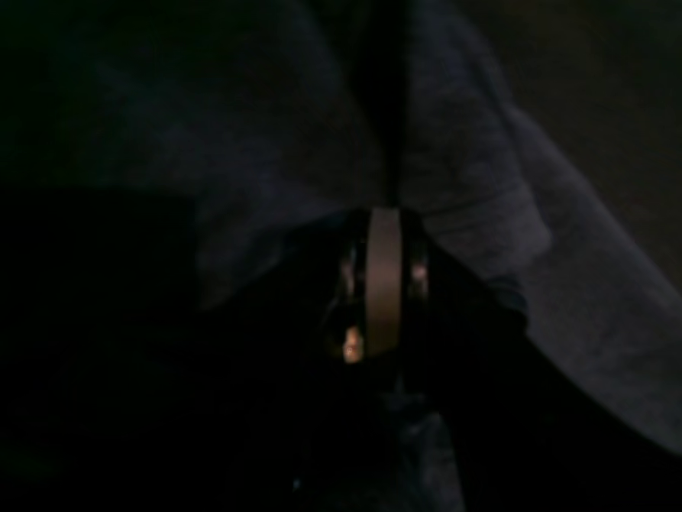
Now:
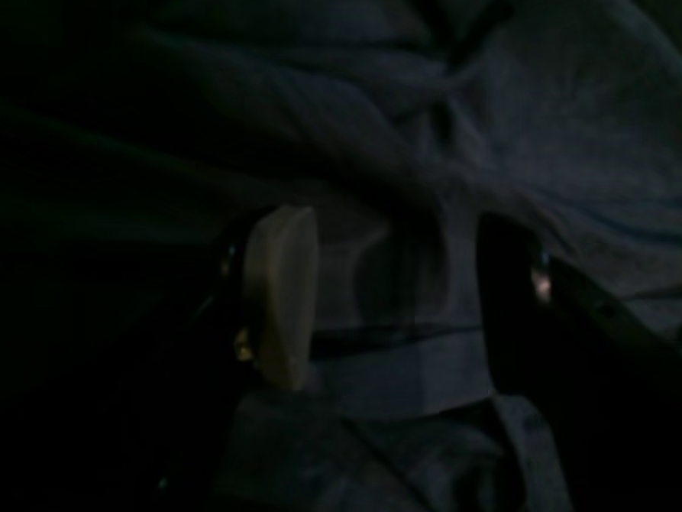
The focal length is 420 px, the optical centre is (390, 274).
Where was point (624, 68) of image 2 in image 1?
[651, 329]
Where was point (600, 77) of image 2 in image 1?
[627, 338]
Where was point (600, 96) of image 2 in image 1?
[624, 357]
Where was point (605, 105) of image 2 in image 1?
[627, 366]
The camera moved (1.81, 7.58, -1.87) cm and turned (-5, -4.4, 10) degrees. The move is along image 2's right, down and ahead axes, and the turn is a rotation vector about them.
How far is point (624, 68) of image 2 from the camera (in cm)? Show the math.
Same point in image 1: (651, 329)
Lens distortion: small
Without the rotation = (651, 329) rotated by (5, 4.4, -10) degrees = (700, 243)
Disparity in y = 243 − 68 = 175 px
Pixels from centre = 243 − 274 = -31 px
Depth = (focal length × move down − pixels from centre × move ahead) ÷ disparity = (420 × 7.58 − (-31) × (-1.87)) ÷ 175 = (3183.6 − 57.97) ÷ 175 = 3125.63 ÷ 175 = 17.9 cm
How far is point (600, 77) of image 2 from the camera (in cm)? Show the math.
Same point in image 1: (627, 338)
Lens distortion: small
Without the rotation = (627, 338) rotated by (5, 4.4, -10) degrees = (675, 257)
Disparity in y = 257 − 77 = 180 px
Pixels from centre = 257 − 274 = -17 px
Depth = (focal length × move down − pixels from centre × move ahead) ÷ disparity = (420 × 7.58 − (-17) × (-1.87)) ÷ 180 = (3183.6 − 31.79) ÷ 180 = 3151.81 ÷ 180 = 17.5 cm
